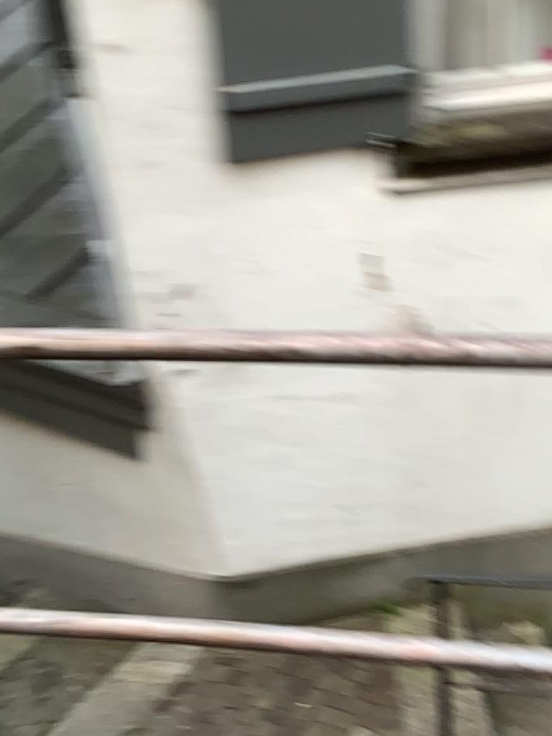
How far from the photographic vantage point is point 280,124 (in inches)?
160

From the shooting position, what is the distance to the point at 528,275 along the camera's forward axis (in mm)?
4433

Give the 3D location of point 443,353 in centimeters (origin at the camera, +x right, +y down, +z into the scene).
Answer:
(14, -1, 108)

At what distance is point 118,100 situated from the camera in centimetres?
406

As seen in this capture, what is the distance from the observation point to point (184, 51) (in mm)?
3925

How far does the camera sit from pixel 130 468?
4887 millimetres

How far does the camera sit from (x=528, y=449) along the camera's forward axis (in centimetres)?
481

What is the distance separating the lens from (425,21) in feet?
13.8

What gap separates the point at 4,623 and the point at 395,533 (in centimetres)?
370

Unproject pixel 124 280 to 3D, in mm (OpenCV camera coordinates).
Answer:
(-517, -299, 4374)

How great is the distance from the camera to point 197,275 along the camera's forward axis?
431cm

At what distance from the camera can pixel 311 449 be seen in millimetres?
4647

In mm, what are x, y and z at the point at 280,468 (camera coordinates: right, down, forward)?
(20, 362, 4701)
